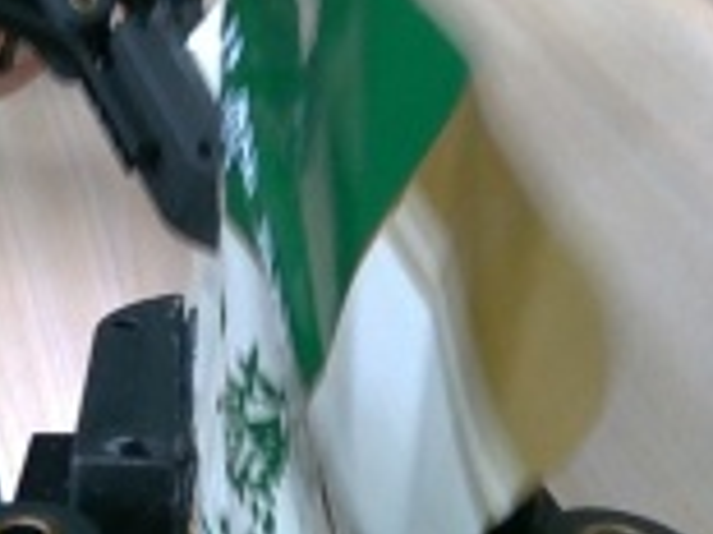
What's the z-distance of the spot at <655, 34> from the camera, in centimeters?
26.3 cm

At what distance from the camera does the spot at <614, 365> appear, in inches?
8.8 in

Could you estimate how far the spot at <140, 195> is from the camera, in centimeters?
30.2 cm

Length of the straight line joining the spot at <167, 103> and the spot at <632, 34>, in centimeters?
13.8 cm

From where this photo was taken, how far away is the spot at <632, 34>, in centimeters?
26.5 cm

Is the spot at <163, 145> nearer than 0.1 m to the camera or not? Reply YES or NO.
NO

